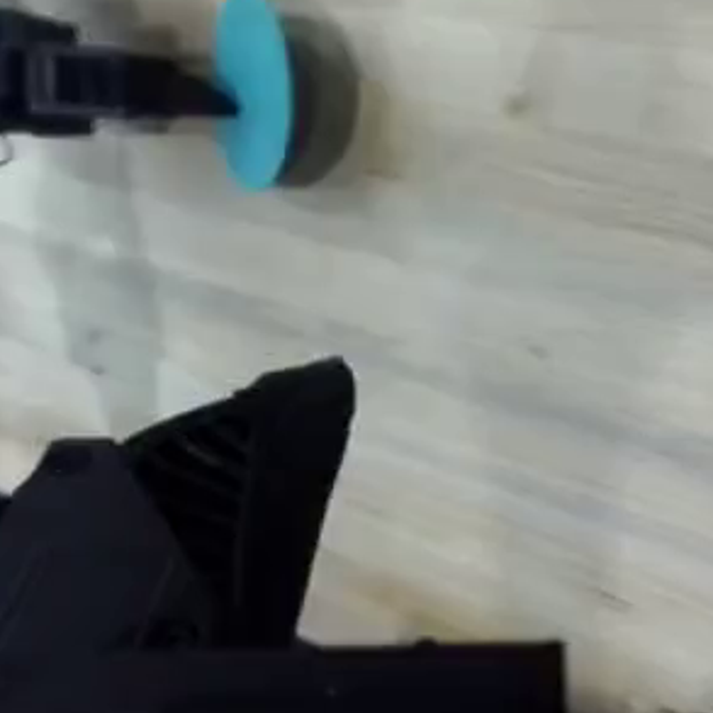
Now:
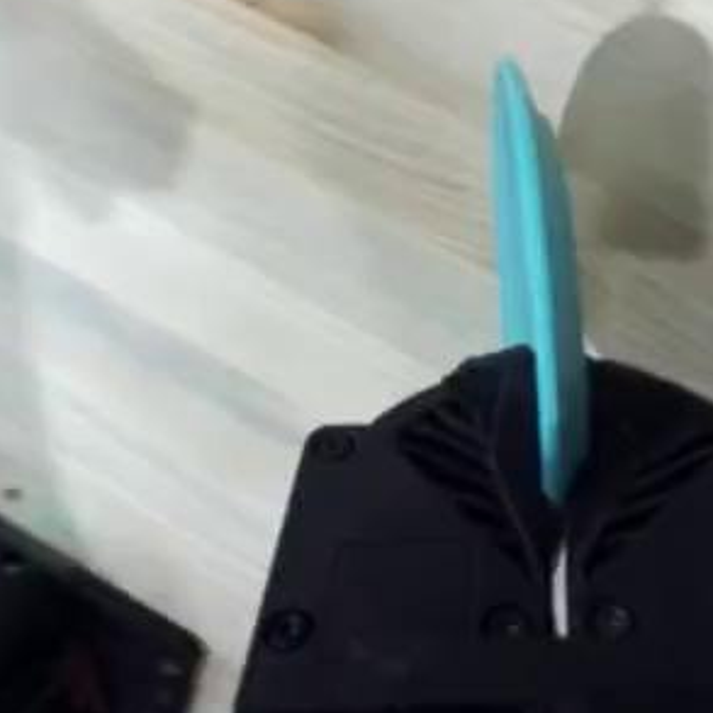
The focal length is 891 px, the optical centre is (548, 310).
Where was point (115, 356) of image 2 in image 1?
[187, 313]
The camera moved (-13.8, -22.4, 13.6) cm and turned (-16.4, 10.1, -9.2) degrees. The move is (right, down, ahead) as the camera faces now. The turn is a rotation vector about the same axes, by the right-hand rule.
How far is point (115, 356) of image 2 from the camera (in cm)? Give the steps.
Match in image 1: (187, 313)
Lens distortion: small
Corrected for the turn = (187, 313) rotated by (16.4, -10.1, 9.2) degrees = (-12, -44)
Parallax in y = -44 - 356 = -400 px
Pixels from centre = -44 - 310 = -354 px
Depth = (focal length × move down - pixels from centre × move ahead) / parallax = (891 × (-22.4) - (-354) × 13.6) / (-400) = (-19958.4 - (-4814.4)) / (-400) = -15144 / (-400) = 37.9 cm
